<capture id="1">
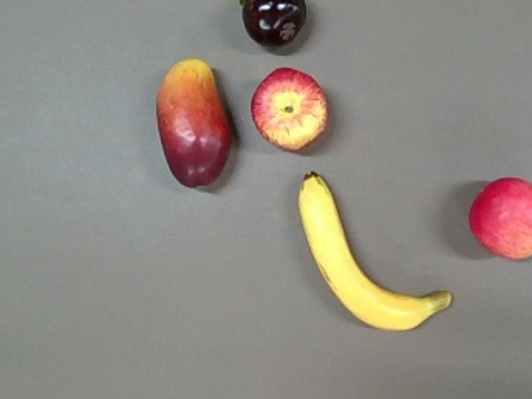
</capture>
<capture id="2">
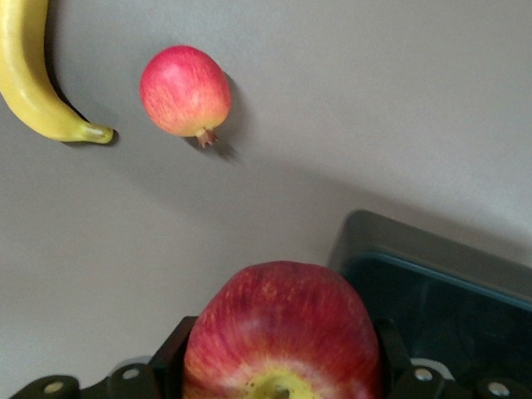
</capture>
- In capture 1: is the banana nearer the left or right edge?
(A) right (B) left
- (A) right
